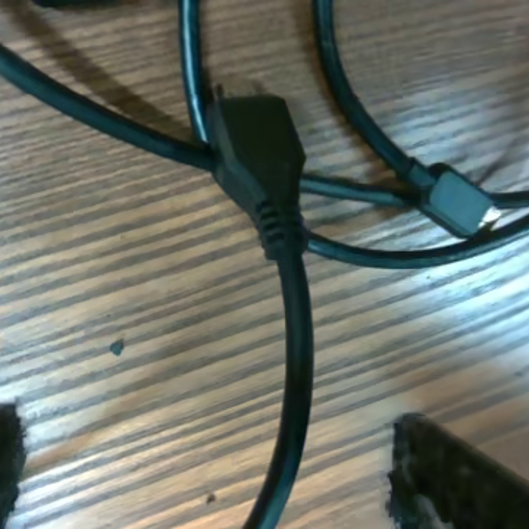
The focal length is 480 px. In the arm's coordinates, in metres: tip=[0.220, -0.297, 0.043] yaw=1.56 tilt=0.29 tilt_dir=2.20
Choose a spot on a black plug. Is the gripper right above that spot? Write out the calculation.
Black plug: pixel (257, 144)
Going straight down, the gripper lands at: (170, 325)
Gap right in the image ≈ 0.018 m
Gap up in the image ≈ 0.054 m
Image right, in the arm's axes = (cos(yaw), sin(yaw)) = (cos(1.56), sin(1.56)) = (0.011, 1.000)
Image up, in the arm's axes = (-sin(yaw), cos(yaw)) = (-1.000, 0.011)
Move = gap right × image right + gap up × image up = 0.018 × (0.011, 1.000) + 0.054 × (-1.000, 0.011) = (-0.054, 0.019) m
Goal = tip + move = (0.220, -0.297) + (-0.054, 0.019) = (0.166, -0.278) m
Distance to move = √((-0.054)² + 0.019²) = 0.057 m
Lined up (within 0.02 m)? 0.057 ≥ 0.02, so no
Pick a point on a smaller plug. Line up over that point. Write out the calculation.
Smaller plug: pixel (459, 199)
Going straight down, the gripper lands at: (170, 325)
Gap right in the image ≈ 0.089 m
Gap up in the image ≈ 0.038 m
Image right, in the arm's axes = (cos(yaw), sin(yaw)) = (cos(1.56), sin(1.56)) = (0.011, 1.000)
Image up, in the arm's axes = (-sin(yaw), cos(yaw)) = (-1.000, 0.011)
Move = gap right × image right + gap up × image up = 0.089 × (0.011, 1.000) + 0.038 × (-1.000, 0.011) = (-0.037, 0.089) m
Goal = tip + move = (0.220, -0.297) + (-0.037, 0.089) = (0.183, -0.208) m
Distance to move = √((-0.037)² + 0.089²) = 0.096 m
Lined up already (within 0.02 m)? 0.096 ≥ 0.02, so no
